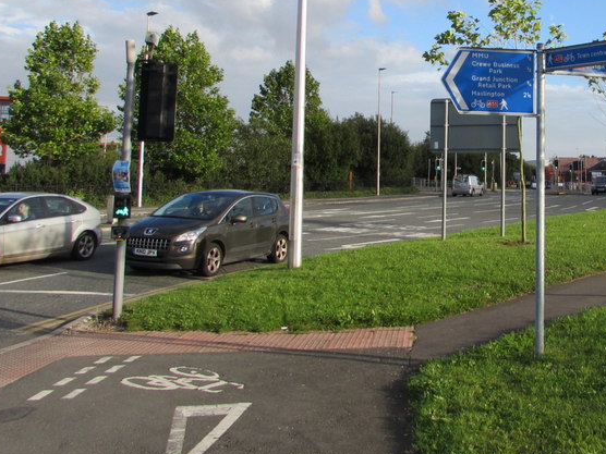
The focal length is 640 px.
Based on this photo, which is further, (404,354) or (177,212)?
(177,212)

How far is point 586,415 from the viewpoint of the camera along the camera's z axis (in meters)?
4.08

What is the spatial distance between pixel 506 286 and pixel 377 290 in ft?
5.74

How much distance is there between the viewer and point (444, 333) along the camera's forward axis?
6.69 meters

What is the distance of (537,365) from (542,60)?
2.48m

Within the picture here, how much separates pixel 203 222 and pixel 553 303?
6.06 metres

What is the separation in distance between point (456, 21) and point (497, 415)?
37.3 ft

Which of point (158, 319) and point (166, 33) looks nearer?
point (158, 319)

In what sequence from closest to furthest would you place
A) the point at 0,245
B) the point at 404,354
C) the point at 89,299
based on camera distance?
the point at 404,354
the point at 89,299
the point at 0,245

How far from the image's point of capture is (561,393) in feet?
14.8

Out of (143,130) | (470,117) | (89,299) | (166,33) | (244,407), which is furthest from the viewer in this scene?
(166,33)

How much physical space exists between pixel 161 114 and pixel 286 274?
11.4ft

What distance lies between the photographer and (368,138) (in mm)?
59871

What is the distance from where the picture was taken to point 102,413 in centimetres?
466

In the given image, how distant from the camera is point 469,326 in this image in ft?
22.7

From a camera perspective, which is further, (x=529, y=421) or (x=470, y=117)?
(x=470, y=117)

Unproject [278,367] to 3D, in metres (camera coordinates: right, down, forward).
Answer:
(-0.22, 1.27, 5.75)

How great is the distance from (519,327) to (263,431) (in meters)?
3.56

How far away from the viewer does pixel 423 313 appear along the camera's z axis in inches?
292

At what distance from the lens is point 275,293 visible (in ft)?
27.7

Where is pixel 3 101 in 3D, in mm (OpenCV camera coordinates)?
(-30492, -12775, 64347)

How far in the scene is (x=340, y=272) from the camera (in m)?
9.76

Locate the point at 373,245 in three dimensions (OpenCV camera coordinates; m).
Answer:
(1.65, 0.43, 14.97)
